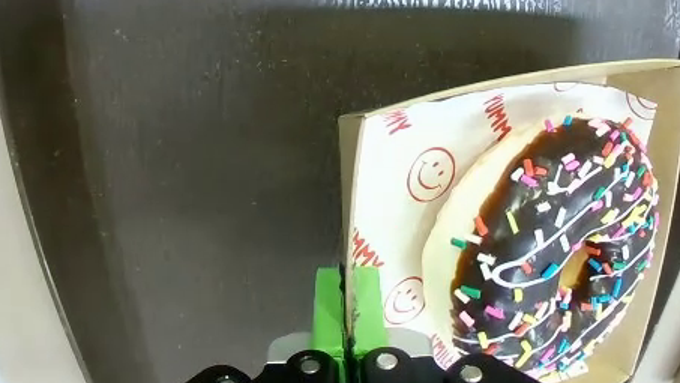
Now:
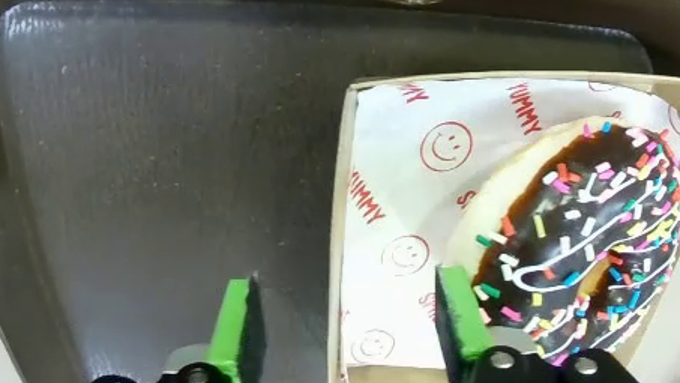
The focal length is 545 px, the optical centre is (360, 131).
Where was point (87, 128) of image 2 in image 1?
[185, 3]
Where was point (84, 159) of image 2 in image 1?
[178, 42]
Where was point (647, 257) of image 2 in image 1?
moved
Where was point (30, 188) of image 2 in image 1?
[102, 88]
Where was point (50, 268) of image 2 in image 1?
[117, 191]
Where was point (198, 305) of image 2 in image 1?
[298, 209]
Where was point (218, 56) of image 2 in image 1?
out of view
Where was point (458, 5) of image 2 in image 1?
out of view
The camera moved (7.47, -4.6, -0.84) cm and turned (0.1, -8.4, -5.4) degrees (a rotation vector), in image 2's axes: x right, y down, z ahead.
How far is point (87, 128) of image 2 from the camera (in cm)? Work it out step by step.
Match in image 1: (185, 3)
Lens distortion: too large to triangulate
Depth by eye ≈ 18.9 cm
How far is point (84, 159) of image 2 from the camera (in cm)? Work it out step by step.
Match in image 1: (178, 42)
Lens distortion: too large to triangulate
Depth by eye ≈ 19.4 cm
